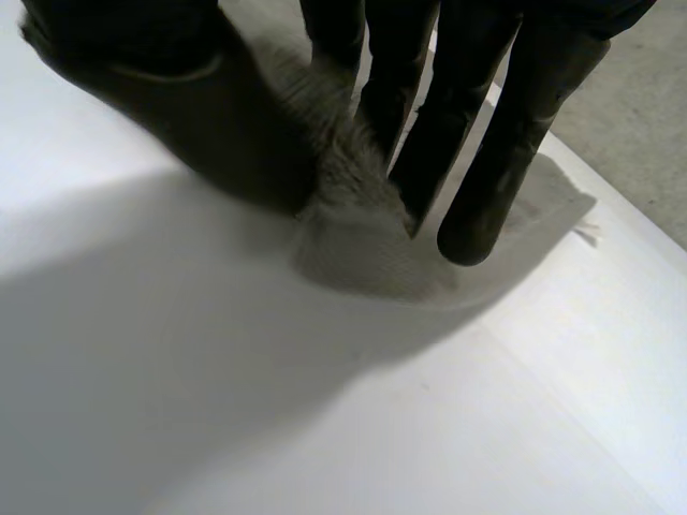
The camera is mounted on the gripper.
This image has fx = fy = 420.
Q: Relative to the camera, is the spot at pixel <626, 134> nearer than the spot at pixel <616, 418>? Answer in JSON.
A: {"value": false}
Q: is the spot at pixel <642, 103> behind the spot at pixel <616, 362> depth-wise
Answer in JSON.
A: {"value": true}
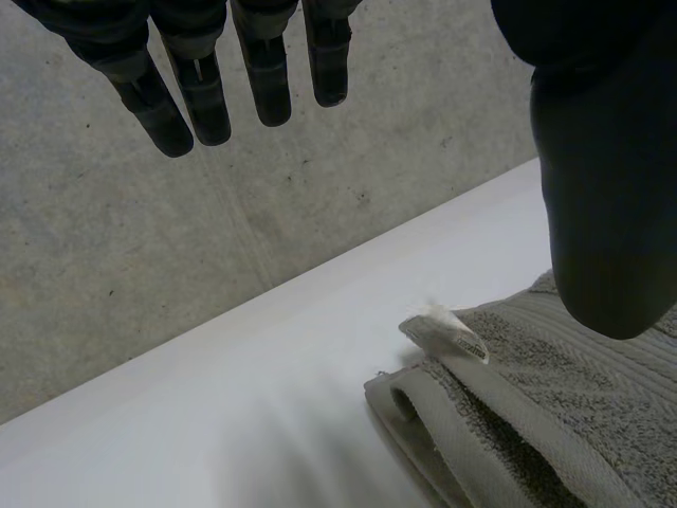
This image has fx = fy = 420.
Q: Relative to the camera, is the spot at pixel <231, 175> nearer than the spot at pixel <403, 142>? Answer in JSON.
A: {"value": true}
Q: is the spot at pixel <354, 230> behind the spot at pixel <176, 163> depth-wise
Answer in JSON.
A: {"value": true}
